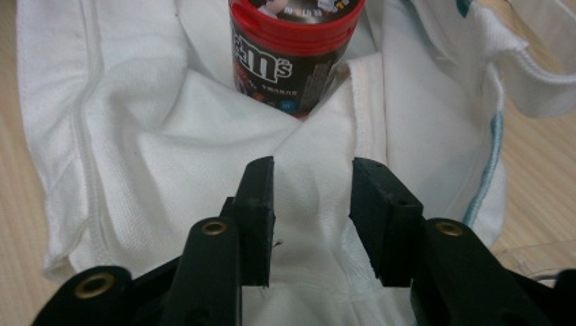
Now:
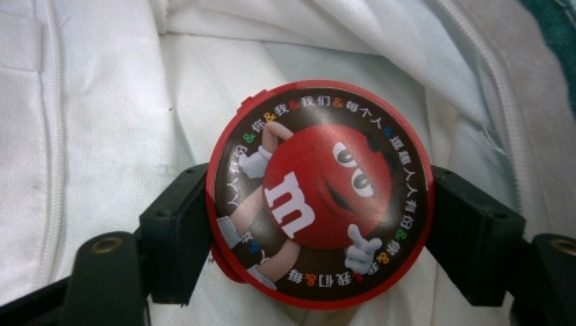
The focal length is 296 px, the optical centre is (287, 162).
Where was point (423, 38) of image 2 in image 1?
out of view
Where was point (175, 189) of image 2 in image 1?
on the gripper
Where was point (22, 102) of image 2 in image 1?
out of view
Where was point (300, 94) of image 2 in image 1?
out of view
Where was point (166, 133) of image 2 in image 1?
[174, 26]
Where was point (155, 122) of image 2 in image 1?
[165, 19]
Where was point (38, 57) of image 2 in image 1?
out of view
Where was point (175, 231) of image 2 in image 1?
on the gripper
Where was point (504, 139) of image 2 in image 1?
out of view
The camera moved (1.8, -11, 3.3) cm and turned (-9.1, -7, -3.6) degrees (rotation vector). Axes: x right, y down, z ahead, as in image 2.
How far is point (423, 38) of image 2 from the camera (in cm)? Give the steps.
Match in image 1: out of view, so can't triangulate
Depth by eye ≈ 11.7 cm
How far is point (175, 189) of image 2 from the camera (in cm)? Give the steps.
Match in image 1: it moves with the camera, so can't triangulate
Depth by eye ≈ 7.7 cm
